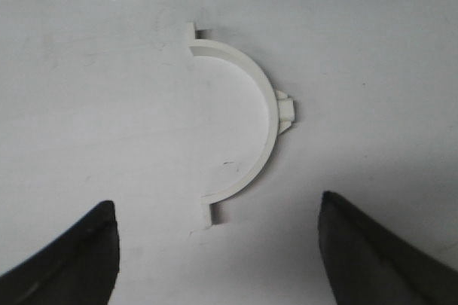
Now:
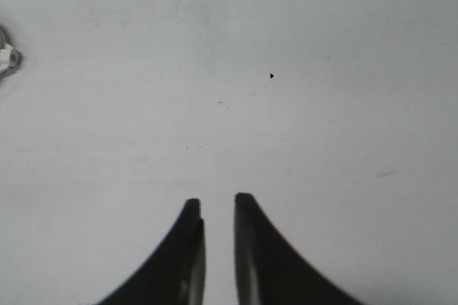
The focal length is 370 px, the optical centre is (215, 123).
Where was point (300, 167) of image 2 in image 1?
hidden
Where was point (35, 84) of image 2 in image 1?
out of view
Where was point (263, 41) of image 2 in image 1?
[274, 66]
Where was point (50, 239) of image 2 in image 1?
out of view
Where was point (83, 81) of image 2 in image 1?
[50, 146]
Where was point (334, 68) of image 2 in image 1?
[372, 101]
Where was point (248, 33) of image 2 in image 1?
[254, 57]
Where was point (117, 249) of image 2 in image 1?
out of view
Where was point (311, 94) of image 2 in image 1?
[343, 141]
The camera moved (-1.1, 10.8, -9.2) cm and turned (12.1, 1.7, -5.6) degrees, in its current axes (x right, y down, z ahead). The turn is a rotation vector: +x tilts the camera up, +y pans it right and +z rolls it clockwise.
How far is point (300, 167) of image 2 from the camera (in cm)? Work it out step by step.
In image 1: hidden, so can't triangulate
Depth by eye ≈ 33.3 cm
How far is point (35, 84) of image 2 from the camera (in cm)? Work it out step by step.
In image 1: out of view, so can't triangulate
Depth by eye ≈ 37.5 cm
